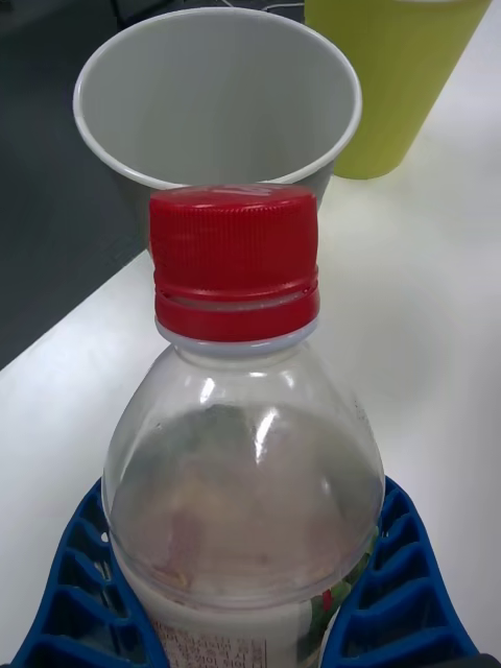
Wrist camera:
Q: How do the point at (x=429, y=80) and the point at (x=297, y=51) compare, which is closer to the camera?
A. the point at (x=297, y=51) B. the point at (x=429, y=80)
A: A
Q: Quick check: how far is the point at (x=297, y=51) from the point at (x=411, y=373)?
A. 85.4 centimetres B. 53.2 centimetres C. 33.1 centimetres
A: C
Q: what is the distance from camera to the point at (x=68, y=449) minus the distance to the point at (x=120, y=183)
A. 12.8 centimetres B. 6.8 centimetres C. 3.6 centimetres
A: A
Q: At what distance from the camera does the point at (x=459, y=543) appear?
A. 21.0 centimetres B. 37.8 centimetres
A: B
Q: How much distance separates the camera from the point at (x=453, y=24)?
A. 67.3 centimetres B. 38.5 centimetres
A: B
Q: How far into the scene is the point at (x=411, y=373), counting from the camera?
A. 105.9 centimetres B. 45.0 centimetres C. 69.1 centimetres D. 162.4 centimetres
A: B
